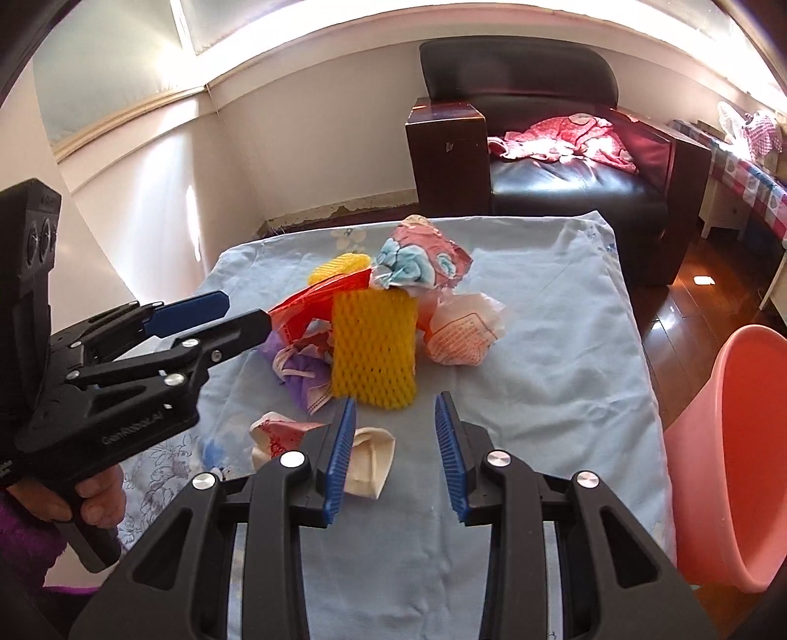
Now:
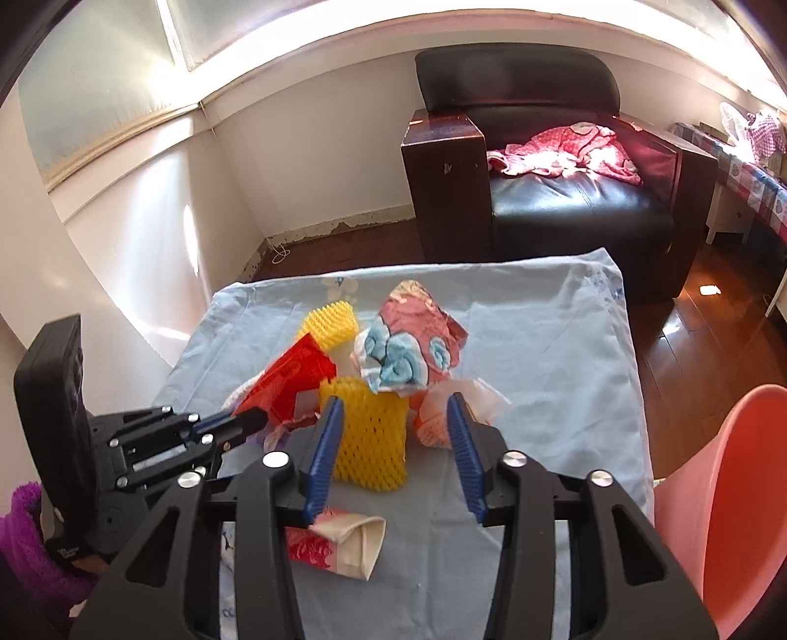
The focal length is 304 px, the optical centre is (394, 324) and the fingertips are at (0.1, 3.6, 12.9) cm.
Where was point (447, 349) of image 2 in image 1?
[453, 263]
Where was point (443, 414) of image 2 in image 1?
[453, 323]
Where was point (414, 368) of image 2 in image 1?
[422, 269]
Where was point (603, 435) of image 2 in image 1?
[605, 357]
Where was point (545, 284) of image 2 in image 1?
[542, 235]
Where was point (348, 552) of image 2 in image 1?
[357, 468]
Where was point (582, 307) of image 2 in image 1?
[577, 254]
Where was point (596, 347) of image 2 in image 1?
[592, 285]
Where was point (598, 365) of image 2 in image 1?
[595, 300]
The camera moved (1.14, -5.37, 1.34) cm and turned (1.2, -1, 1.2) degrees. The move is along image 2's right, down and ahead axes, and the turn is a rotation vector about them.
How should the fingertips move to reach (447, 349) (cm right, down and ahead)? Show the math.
Match in image 1: (453, 263)
Lens distortion: small
Corrected for the turn = (453, 263) rotated by (-1.2, 1, -1.2) degrees = (457, 268)
Shift in y = 268 - 349 = -81 px
Pixels from centre = 268 - 324 = -56 px
Depth = (focal length * move down - pixels from centre * move ahead) / shift = (304 * (-5.37) - (-56) * 1.34) / (-81) = (-1632.48 - (-75.04)) / (-81) = -1557.44 / (-81) = 19.2 cm
Right of the camera = (x - centre x) * depth / focal length = (447 - 394) * 19.2 / 304 = 3.3 cm
Down from the camera = (y - centre y) * depth / focal length = (349 - 324) * 19.2 / 304 = 1.6 cm
Offset = (right, down, depth) - fingertips = (3.3, 1.6, 19.2) - (0.1, 3.6, 12.9) = (3.2, -2.0, 6.3) cm
Is that point where the fingertips would close? no
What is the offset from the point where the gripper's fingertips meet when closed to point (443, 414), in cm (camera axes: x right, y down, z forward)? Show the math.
Match in image 1: (453, 323)
Lens distortion: small
Corrected for the turn = (453, 323) rotated by (-1.2, 1, -1.2) degrees = (459, 328)
Shift in y = 328 - 414 = -86 px
Pixels from centre = 328 - 324 = 4 px
Depth = (focal length * move down - pixels from centre * move ahead) / shift = (304 * (-5.37) - 4 * 1.34) / (-86) = (-1632.48 - 5.36) / (-86) = -1637.84 / (-86) = 19.0 cm
Right of the camera ~ 3.2 cm
Down from the camera ~ 5.9 cm
Offset = (right, down, depth) - fingertips = (3.2, 5.9, 19.0) - (0.1, 3.6, 12.9) = (3.1, 2.3, 6.1) cm
Is that point where the fingertips would close? no
